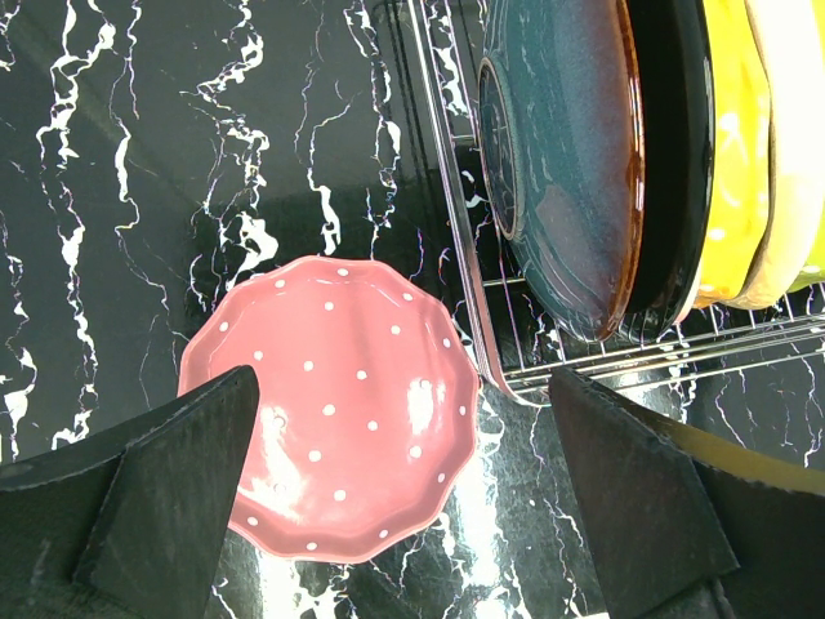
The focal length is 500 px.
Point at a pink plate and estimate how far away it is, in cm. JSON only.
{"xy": [362, 444], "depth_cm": 33.7}
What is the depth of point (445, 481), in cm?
33.1
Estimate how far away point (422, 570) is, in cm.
33.8
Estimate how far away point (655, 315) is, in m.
0.210
